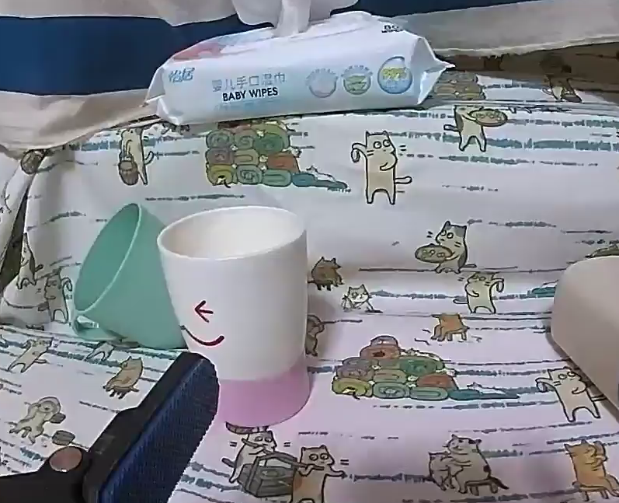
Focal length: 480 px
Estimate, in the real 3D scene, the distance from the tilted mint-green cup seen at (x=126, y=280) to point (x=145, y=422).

They're about 0.23 m apart.

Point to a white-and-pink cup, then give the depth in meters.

(x=238, y=313), 0.22 m

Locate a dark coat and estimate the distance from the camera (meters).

I can't see the dark coat here.

